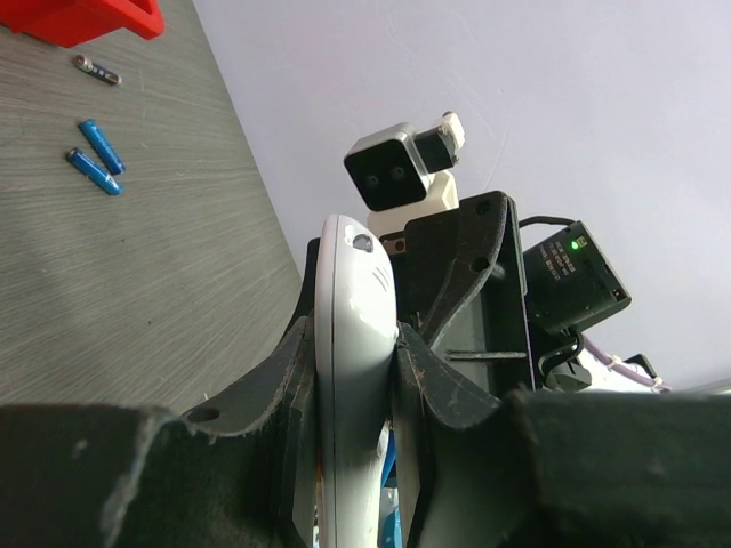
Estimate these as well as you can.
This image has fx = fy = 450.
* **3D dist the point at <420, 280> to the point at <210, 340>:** 0.255 meters
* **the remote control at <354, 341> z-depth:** 0.101 meters
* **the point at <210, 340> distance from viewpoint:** 0.407 meters
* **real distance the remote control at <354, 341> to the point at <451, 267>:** 0.109 meters
